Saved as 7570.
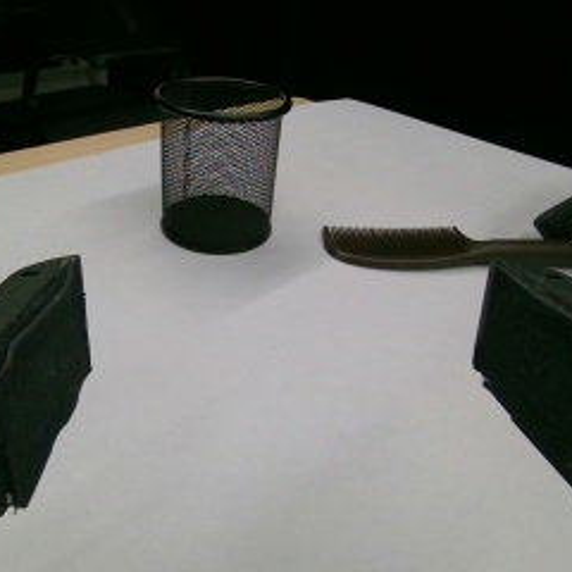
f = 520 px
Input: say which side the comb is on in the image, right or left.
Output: right
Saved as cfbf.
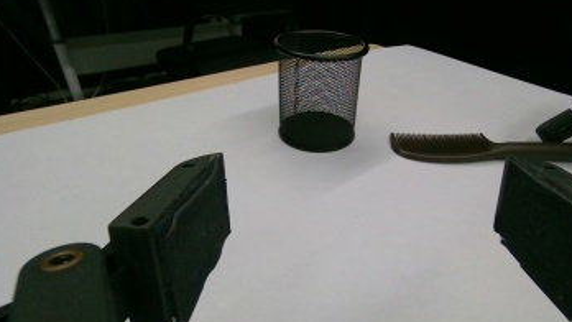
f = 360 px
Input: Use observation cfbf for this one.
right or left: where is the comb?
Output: right
